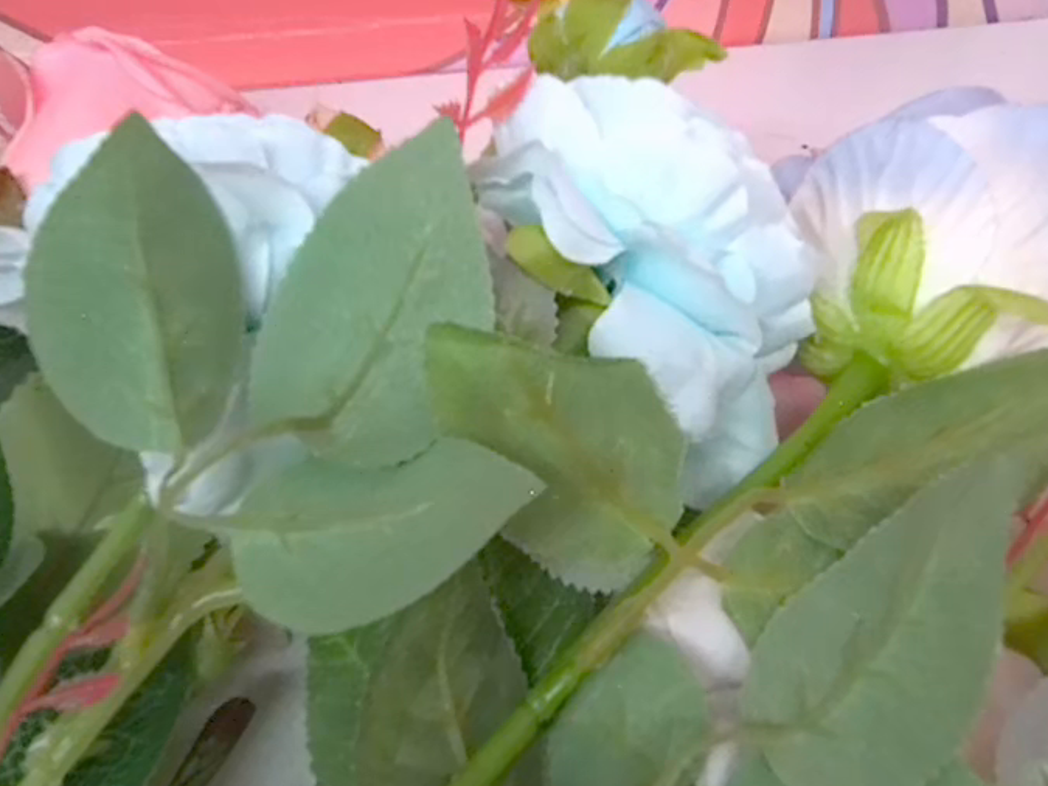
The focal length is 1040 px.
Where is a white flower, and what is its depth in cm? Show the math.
Position in the image: (640, 182)
Edges: (551, 78), (771, 400)
Size in the image = sqrt((771 - 551)^2 + (400 - 78)^2) = 390 px
Real size: about 6.2 cm
Depth = focal length * real size / size in the image = 1040 * 6.2 / 390 = 16.5 cm
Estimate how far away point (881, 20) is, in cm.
43.0
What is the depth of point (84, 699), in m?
0.147
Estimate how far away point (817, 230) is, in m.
0.201
